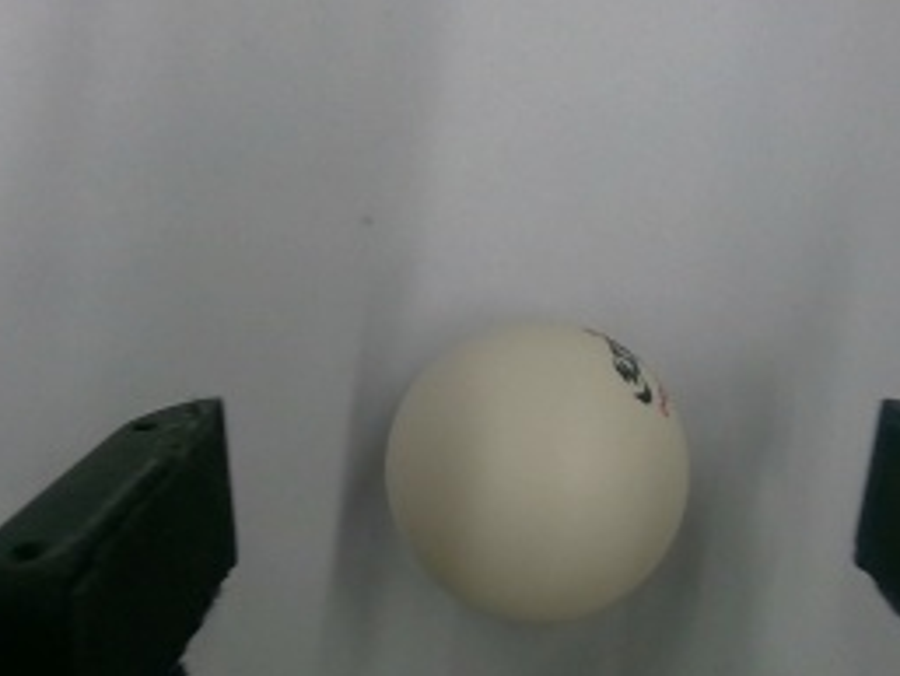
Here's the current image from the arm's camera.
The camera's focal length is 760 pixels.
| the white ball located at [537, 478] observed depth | 0.089 meters |
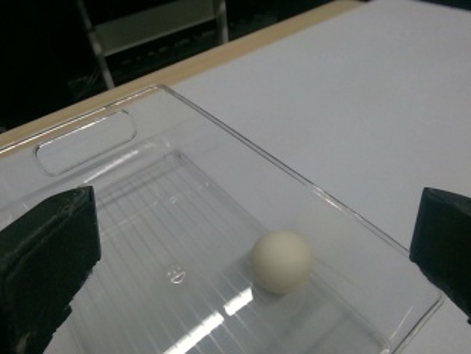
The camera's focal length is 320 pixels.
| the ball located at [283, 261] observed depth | 0.198 meters |
